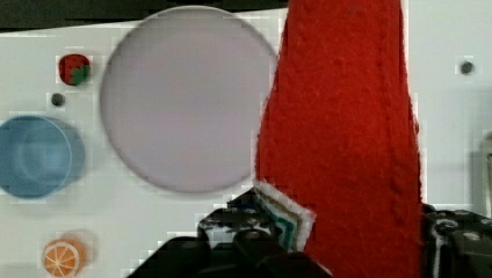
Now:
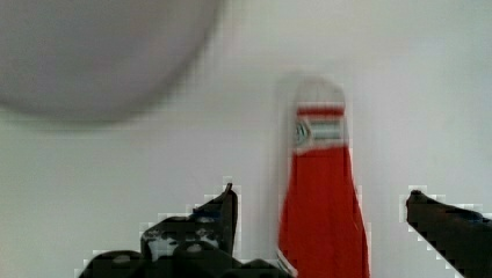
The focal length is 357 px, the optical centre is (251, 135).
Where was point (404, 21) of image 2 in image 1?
out of view
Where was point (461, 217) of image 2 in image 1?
on the gripper
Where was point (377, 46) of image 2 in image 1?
out of view
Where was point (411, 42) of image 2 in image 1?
out of view
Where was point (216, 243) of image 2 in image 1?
on the gripper
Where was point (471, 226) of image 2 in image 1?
on the gripper
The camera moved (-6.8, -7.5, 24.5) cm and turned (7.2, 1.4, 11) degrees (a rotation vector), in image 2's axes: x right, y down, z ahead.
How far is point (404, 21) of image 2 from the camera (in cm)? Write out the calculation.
In image 1: out of view, so can't triangulate
Depth ≈ 25.6 cm
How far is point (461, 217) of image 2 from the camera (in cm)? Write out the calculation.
In image 1: it moves with the camera, so can't triangulate
Depth ≈ 13.6 cm
